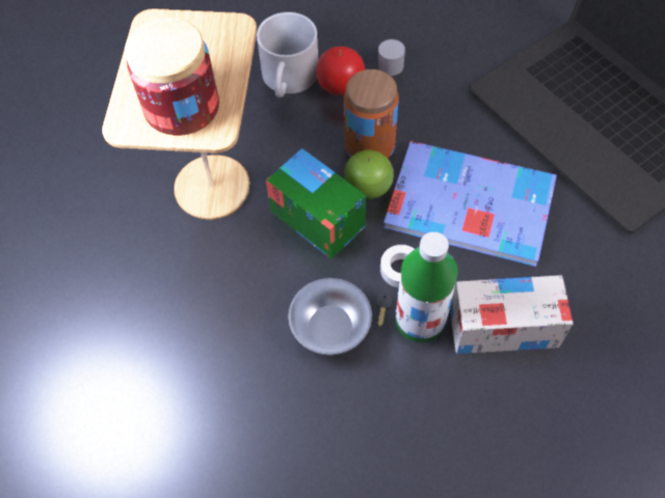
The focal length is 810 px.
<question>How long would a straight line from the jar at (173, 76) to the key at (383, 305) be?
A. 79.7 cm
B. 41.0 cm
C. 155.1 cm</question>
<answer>B</answer>
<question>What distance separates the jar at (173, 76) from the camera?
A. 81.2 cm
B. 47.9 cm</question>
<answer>A</answer>
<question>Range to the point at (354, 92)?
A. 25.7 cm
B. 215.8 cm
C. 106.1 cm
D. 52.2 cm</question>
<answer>C</answer>
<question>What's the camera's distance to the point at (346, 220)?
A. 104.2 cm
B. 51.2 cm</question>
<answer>A</answer>
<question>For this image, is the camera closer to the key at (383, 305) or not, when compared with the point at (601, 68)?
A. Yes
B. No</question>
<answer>A</answer>
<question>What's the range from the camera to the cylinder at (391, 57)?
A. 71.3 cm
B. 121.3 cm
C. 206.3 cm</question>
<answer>B</answer>
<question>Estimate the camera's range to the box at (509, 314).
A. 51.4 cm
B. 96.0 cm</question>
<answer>B</answer>
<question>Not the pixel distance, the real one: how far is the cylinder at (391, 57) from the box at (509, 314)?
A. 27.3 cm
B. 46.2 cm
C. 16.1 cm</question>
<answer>B</answer>
